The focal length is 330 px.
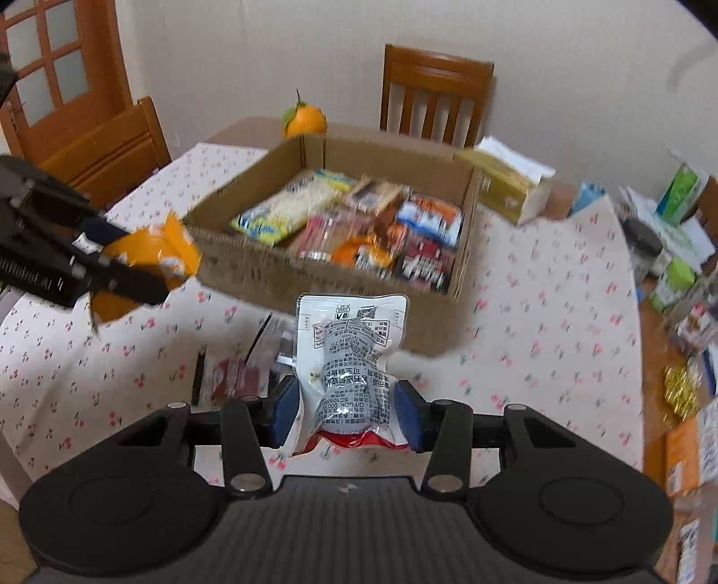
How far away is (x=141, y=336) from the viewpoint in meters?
0.290

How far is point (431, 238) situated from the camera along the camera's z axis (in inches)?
13.03

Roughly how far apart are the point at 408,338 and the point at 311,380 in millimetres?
143

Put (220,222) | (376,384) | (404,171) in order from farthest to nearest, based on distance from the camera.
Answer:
(404,171) > (220,222) > (376,384)

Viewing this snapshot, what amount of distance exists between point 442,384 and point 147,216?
0.452 meters

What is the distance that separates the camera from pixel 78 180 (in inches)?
16.73

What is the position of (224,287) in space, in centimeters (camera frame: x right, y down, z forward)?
(-12.0, -2.0, 31.3)

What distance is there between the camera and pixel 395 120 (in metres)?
1.106

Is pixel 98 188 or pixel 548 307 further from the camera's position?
pixel 98 188

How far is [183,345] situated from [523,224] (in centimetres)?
45.0

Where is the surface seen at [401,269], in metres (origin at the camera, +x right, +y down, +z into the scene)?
(0.049, -0.035, 0.298)

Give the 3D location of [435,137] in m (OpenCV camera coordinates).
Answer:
(0.330, -0.634, 1.099)

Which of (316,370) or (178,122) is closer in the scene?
(316,370)

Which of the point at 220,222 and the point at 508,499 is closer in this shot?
the point at 508,499

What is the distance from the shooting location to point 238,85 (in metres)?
1.257

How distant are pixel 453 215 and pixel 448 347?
0.605 ft

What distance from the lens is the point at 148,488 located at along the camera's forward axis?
4.8 cm

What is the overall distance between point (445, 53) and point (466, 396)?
1183 millimetres

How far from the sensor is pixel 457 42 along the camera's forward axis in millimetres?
837

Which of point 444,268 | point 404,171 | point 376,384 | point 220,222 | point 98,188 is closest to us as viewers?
point 376,384

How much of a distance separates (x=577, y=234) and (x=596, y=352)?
201 millimetres

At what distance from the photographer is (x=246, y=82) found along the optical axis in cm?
123.6

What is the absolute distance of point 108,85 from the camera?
1.239 m
